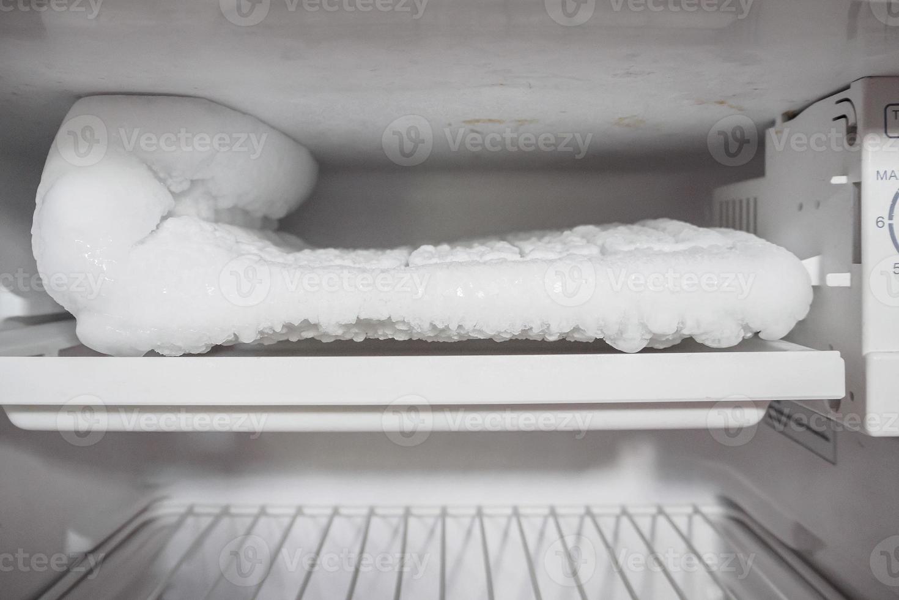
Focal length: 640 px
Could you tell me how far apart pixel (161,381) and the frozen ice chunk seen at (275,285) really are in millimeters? 68 millimetres
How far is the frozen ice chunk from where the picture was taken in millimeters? 304 millimetres
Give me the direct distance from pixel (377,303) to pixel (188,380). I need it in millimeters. 95 millimetres
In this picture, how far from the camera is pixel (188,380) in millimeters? 296 millimetres
